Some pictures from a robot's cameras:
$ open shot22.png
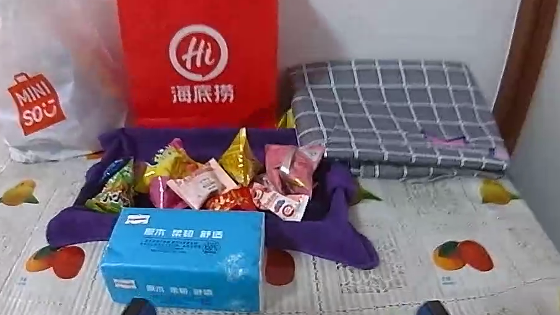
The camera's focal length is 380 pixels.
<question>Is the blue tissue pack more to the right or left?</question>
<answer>Left.</answer>
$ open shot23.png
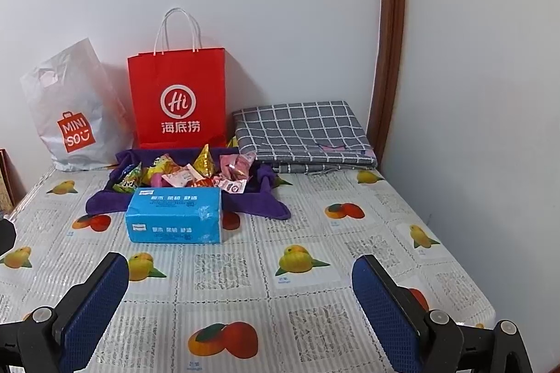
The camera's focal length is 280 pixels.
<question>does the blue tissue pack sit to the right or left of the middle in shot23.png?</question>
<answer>Left.</answer>
